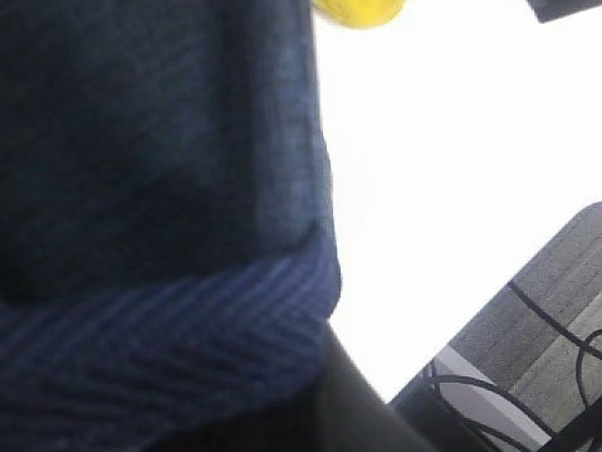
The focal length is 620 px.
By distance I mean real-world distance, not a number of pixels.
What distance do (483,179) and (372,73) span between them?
0.291ft

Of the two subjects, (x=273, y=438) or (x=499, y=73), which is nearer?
(x=273, y=438)

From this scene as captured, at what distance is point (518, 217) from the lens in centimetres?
35.6

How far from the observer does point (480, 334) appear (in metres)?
1.37

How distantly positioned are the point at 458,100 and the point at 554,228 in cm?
10.1

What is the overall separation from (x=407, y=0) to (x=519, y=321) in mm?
1236

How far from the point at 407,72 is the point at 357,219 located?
0.265 feet

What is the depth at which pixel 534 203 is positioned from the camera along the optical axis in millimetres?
361

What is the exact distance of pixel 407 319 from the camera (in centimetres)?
32.5

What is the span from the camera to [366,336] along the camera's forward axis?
314 millimetres

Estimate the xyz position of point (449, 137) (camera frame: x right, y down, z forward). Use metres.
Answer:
(0.079, -0.047, 0.331)

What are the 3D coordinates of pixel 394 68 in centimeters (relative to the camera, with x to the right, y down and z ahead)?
(4.7, -8.0, 31.4)

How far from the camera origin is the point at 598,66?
0.38 metres

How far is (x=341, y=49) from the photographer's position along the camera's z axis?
0.30 metres

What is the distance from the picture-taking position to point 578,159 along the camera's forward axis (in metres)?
0.38

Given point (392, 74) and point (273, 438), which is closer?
point (273, 438)

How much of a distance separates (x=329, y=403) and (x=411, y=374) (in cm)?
25.2

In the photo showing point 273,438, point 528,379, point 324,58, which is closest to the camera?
point 273,438

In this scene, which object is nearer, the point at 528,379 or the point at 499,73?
the point at 499,73

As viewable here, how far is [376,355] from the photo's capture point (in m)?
0.32

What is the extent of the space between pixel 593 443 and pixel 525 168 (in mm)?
315

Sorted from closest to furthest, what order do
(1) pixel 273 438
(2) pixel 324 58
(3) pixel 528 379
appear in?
(1) pixel 273 438 → (2) pixel 324 58 → (3) pixel 528 379

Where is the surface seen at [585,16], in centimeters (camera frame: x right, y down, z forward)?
(16.8, -12.4, 37.3)
